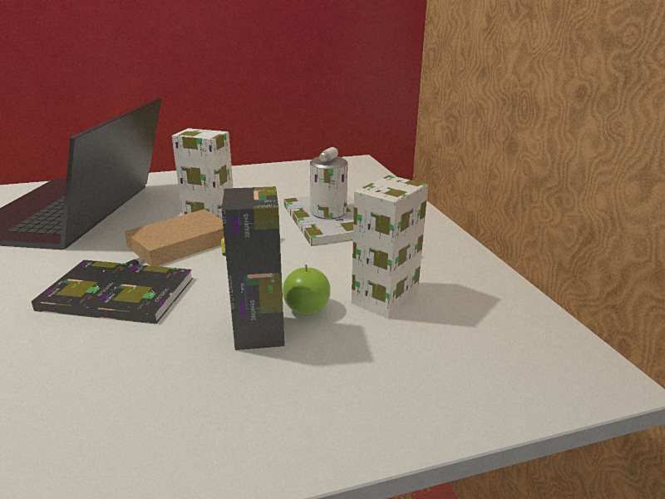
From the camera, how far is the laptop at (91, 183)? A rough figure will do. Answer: 96 cm or so.
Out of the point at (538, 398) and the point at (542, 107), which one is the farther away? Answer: Looks like the point at (542, 107).
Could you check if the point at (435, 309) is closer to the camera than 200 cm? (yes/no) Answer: yes
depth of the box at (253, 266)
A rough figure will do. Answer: The camera is 64 cm from the box at (253, 266).
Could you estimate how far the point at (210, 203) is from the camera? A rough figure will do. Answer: The camera is 105 cm from the point at (210, 203).
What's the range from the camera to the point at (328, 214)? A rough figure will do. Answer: The point at (328, 214) sits about 103 cm away.
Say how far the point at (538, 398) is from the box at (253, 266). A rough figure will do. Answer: I get 37 cm.
